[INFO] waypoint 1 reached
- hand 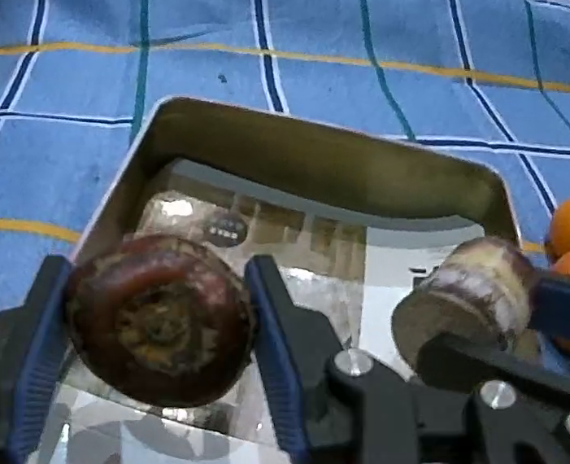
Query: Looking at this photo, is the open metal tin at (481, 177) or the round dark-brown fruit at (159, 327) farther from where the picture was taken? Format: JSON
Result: {"result": "open metal tin"}
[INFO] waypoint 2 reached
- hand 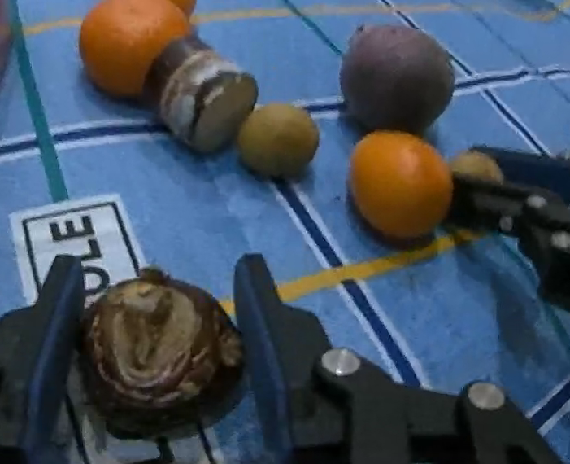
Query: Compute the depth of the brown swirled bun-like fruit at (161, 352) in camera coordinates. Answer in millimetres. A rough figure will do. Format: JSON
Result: {"result_mm": 102}
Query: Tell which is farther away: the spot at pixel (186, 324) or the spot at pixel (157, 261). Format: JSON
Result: {"result": "spot at pixel (157, 261)"}
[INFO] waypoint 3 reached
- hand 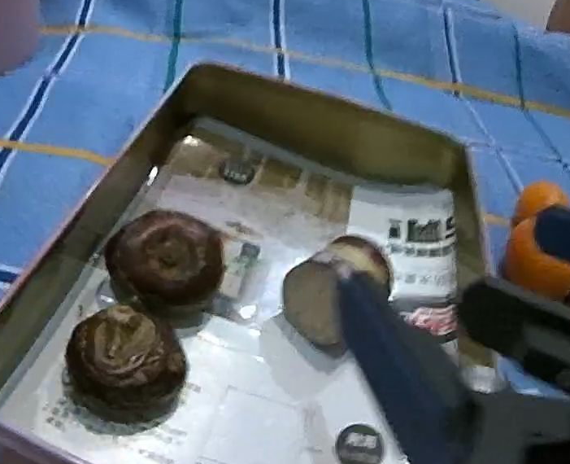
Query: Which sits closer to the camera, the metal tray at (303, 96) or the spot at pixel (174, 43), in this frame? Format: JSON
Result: {"result": "metal tray at (303, 96)"}
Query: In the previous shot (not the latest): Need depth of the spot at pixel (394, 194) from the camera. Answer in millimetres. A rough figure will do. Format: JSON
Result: {"result_mm": 160}
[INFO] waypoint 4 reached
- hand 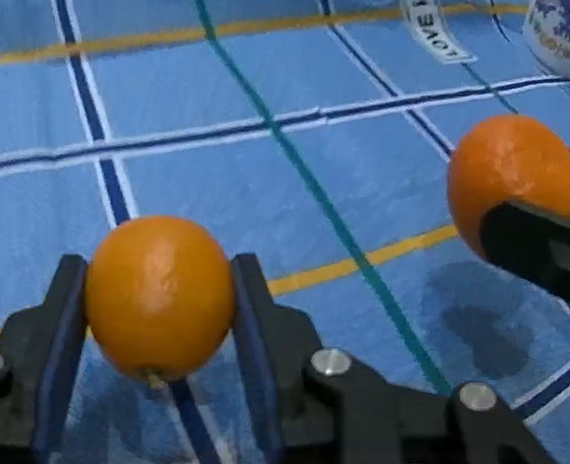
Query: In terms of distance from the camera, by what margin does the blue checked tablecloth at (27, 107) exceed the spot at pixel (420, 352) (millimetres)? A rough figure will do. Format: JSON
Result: {"result_mm": 36}
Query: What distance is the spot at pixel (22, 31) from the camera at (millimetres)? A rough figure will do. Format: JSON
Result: {"result_mm": 217}
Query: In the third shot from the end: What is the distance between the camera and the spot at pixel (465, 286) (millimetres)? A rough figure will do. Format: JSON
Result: {"result_mm": 173}
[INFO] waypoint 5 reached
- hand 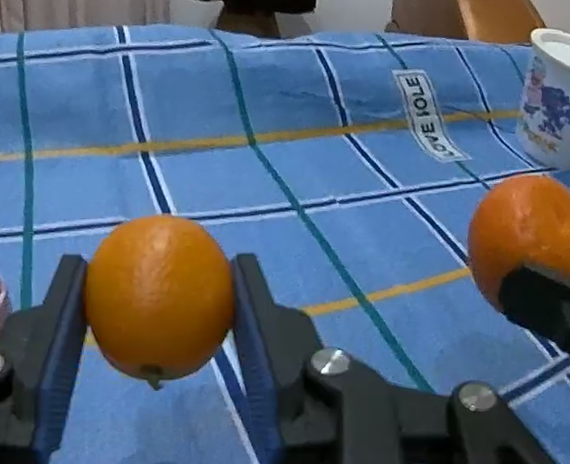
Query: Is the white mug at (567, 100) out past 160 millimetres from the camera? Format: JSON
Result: {"result": true}
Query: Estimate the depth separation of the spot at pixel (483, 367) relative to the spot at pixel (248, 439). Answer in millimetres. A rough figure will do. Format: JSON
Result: {"result_mm": 41}
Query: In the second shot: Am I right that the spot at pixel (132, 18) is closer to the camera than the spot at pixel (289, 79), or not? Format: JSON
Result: {"result": true}
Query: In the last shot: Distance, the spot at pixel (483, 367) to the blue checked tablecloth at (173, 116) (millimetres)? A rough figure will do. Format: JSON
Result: {"result_mm": 251}
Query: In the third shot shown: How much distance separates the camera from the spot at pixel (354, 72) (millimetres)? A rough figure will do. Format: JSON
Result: {"result_mm": 366}
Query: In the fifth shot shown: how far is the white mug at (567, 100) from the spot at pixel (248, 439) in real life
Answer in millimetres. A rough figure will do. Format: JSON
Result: {"result_mm": 349}
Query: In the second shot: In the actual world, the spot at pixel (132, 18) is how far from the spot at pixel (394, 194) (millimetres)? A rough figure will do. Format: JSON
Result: {"result_mm": 115}
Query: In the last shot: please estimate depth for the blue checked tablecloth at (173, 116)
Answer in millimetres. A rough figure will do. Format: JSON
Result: {"result_mm": 330}
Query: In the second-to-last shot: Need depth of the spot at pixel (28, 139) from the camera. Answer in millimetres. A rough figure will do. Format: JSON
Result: {"result_mm": 186}
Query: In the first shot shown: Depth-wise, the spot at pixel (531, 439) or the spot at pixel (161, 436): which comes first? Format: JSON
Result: {"result": "spot at pixel (531, 439)"}
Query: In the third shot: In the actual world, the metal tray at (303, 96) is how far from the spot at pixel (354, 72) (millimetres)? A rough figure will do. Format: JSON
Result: {"result_mm": 142}
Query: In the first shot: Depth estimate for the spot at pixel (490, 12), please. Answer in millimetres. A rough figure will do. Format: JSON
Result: {"result_mm": 343}
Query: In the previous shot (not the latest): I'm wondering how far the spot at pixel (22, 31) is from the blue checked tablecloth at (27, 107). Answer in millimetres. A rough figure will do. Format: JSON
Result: {"result_mm": 56}
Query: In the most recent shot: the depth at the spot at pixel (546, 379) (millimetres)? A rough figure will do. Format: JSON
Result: {"result_mm": 209}
